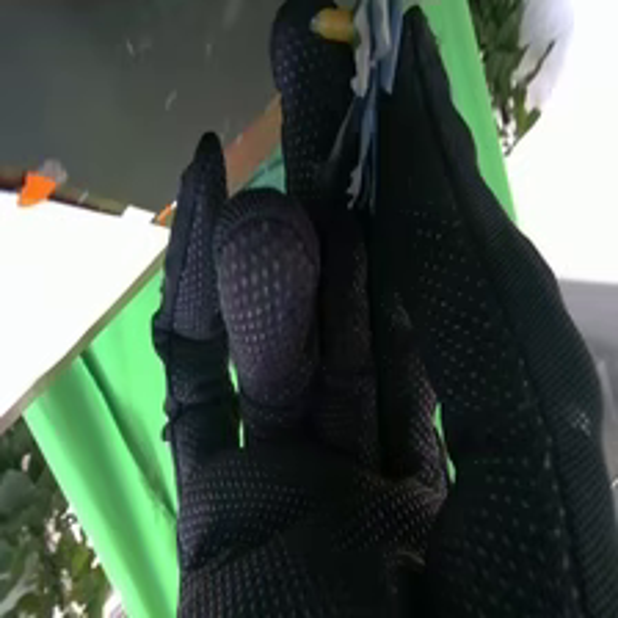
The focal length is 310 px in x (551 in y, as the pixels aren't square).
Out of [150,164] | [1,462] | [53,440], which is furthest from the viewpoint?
[1,462]

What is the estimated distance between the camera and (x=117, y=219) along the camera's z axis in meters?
0.177

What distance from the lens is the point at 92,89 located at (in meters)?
0.103

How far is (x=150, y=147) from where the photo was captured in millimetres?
152

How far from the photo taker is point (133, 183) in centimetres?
16.3

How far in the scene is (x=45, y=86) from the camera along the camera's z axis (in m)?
0.091

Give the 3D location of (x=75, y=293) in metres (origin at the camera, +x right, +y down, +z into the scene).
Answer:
(-0.161, -0.005, 0.210)

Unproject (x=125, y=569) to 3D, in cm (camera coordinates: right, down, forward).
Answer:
(-73.9, 58.6, 122.2)

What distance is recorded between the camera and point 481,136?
128.4cm

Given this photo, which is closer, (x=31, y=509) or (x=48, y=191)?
(x=48, y=191)

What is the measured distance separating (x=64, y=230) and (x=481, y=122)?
4.789ft

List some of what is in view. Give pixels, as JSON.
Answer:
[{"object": "pale blue flower", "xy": [373, 84]}]

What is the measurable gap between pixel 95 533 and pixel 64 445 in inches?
8.76

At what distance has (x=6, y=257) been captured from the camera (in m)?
0.128

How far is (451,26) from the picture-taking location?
1.250 m

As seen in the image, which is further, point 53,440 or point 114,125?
point 53,440

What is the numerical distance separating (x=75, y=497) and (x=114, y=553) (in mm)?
187

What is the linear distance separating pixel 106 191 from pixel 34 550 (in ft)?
7.280
